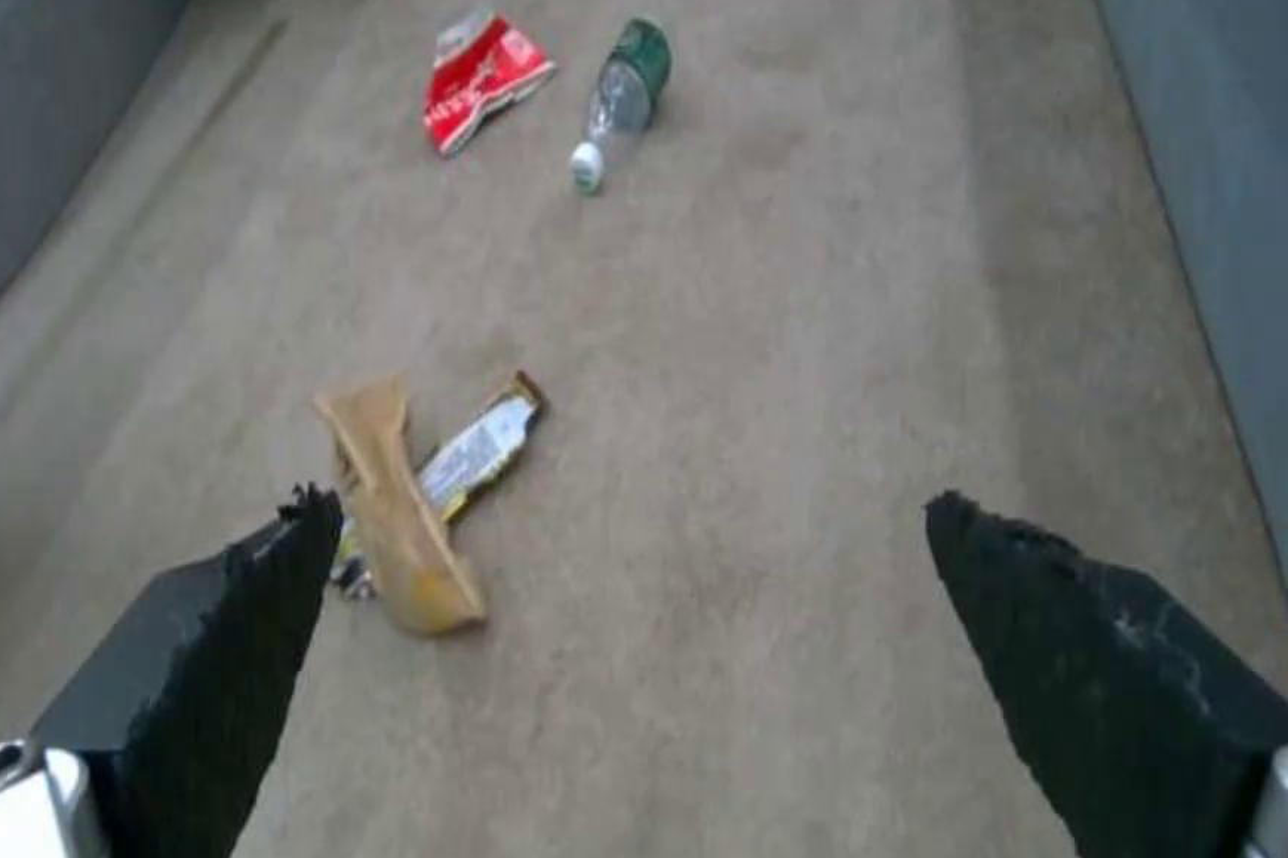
the red-and-white packet depth value: 84.4 cm
the small bottle depth value: 70.9 cm
the shiny snack wrapper depth value: 55.1 cm
the crumpled tan paper depth value: 47.9 cm
the red-and-white packet size along longest axis: 14.7 cm
